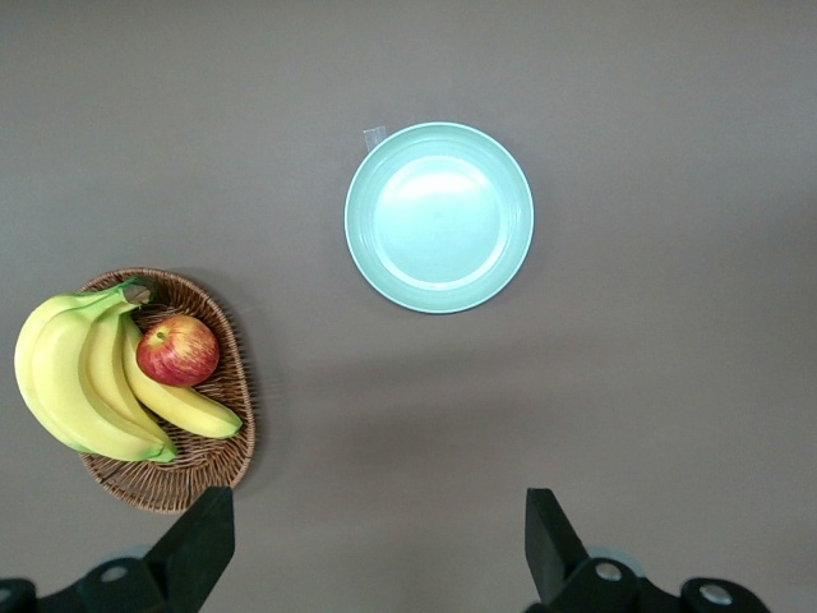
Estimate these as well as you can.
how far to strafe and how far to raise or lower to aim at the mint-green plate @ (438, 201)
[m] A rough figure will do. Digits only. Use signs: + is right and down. (+0.04, -0.15)
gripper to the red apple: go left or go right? left
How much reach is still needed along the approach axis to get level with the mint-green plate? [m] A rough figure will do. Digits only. 0.38
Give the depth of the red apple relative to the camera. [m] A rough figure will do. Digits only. 0.49
